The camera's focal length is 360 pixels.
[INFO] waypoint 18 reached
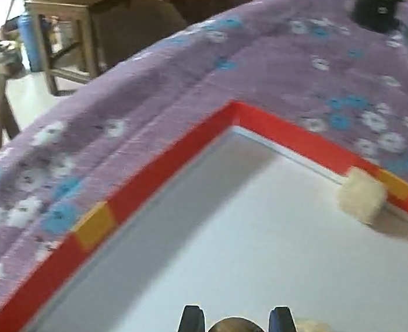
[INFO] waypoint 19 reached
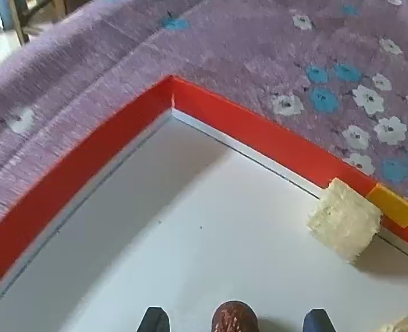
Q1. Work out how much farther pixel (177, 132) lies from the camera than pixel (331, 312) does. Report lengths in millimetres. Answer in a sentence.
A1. Pixel (177, 132) is farther by 52 mm.

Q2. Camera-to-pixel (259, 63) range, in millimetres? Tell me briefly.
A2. Close to 234 mm.

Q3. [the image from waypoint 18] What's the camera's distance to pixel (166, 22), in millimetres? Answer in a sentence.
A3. I'd say 1282 mm.

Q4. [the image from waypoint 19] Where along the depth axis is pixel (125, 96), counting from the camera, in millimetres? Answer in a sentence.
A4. It's roughly 207 mm from the lens.

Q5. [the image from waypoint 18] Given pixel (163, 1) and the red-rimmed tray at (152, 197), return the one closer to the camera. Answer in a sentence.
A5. I'd say the red-rimmed tray at (152, 197).

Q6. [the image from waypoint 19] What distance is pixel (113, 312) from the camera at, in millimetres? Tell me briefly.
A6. Looks like 130 mm.

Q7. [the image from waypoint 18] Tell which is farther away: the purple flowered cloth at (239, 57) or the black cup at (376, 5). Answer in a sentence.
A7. That would be the black cup.

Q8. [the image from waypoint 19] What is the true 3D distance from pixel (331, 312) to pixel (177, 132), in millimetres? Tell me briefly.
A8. Best guess: 115 mm.

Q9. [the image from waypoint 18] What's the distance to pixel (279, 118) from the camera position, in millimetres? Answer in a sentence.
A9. It's 244 mm away.

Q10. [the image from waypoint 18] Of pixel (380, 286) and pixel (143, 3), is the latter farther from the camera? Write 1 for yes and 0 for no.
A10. 1

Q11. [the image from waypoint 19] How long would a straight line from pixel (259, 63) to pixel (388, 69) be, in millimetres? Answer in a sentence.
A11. It comes to 107 mm.

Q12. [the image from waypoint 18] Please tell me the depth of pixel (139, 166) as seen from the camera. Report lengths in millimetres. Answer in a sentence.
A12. I'd say 246 mm.

